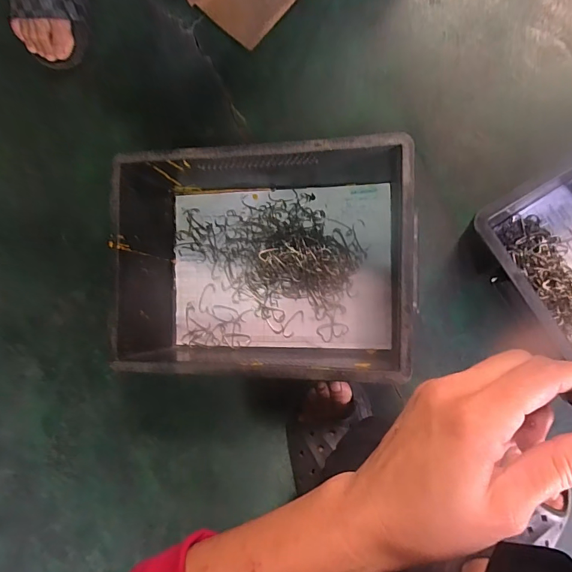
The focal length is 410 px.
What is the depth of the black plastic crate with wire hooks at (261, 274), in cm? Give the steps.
Opposite edges: (107, 242), (417, 242)
Real span ≈ 37.1 cm
Span in pixels = 417 - 107 = 310 px
Depth = focal length · real span / span in pixels = 410 · 37.1 / 310 = 49.1 cm
